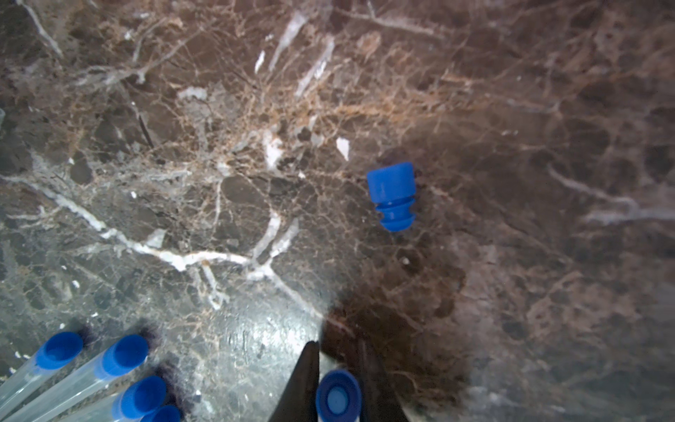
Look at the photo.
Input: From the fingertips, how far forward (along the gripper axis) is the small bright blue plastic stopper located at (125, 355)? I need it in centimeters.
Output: Measured along the approach axis, the fingertips are short of the small bright blue plastic stopper located at (125, 355) by 1 cm.
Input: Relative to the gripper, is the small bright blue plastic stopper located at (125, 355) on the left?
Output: Yes
